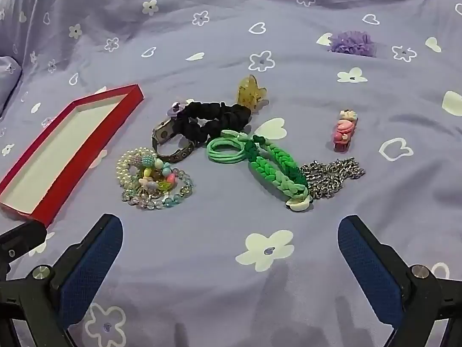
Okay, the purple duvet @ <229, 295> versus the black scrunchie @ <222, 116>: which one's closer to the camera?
purple duvet
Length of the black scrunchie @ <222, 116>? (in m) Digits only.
0.083
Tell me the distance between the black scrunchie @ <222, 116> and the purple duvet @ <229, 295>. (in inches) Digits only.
7.8
